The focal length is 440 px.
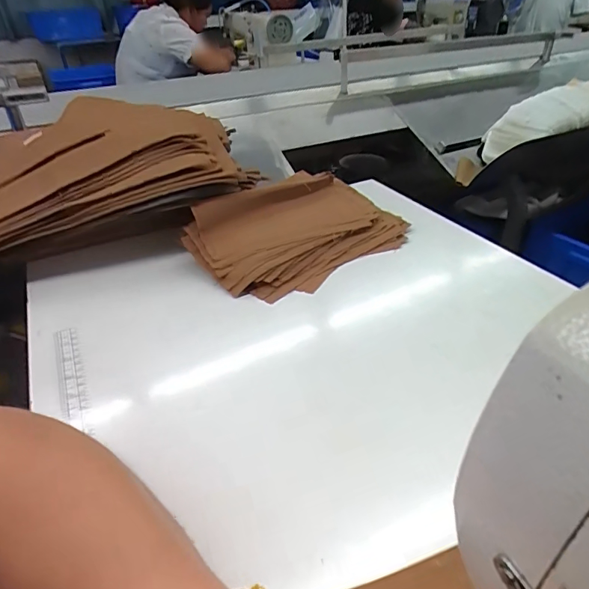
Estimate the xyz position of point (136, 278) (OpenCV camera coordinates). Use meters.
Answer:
(-0.185, -0.019, 0.516)

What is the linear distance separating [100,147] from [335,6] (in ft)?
5.570

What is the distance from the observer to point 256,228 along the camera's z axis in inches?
21.41

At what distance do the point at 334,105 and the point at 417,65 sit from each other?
29.3 cm

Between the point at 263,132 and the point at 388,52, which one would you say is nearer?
the point at 263,132

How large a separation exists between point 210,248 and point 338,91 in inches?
29.02

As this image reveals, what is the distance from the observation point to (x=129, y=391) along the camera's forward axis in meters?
0.525

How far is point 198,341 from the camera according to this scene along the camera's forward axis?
0.510 m

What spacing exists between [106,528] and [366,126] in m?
0.975

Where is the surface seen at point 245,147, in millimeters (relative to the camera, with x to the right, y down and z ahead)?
(-101, -305, 908)

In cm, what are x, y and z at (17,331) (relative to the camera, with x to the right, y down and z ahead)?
(-46.0, 6.1, 73.3)

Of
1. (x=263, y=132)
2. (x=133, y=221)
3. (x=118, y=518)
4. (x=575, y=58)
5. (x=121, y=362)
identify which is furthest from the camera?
(x=575, y=58)

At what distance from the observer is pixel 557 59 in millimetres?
1329

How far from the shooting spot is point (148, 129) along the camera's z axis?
55.1 centimetres

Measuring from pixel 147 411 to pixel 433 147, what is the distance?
32.53 inches

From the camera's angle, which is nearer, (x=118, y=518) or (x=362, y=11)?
(x=118, y=518)

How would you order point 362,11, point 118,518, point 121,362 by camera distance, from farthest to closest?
point 362,11 → point 121,362 → point 118,518

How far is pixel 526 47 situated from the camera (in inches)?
50.37

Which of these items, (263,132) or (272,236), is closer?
(272,236)

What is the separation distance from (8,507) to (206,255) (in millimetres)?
337

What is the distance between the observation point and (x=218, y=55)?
6.229ft

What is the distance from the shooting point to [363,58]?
3.545ft

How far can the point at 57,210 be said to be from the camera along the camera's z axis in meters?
0.503
